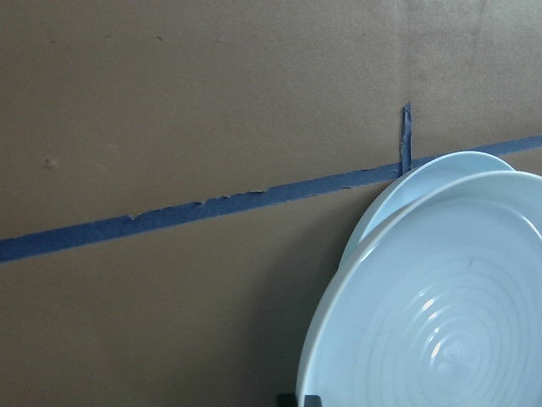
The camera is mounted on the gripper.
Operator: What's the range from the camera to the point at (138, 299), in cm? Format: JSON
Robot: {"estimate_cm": 20.0}
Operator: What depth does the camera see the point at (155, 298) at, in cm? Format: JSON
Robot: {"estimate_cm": 20.4}
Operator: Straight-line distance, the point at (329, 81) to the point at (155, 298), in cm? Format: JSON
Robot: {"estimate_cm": 15.3}
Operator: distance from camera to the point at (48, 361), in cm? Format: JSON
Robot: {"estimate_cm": 18.5}
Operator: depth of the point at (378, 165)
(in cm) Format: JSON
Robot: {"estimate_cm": 25.6}
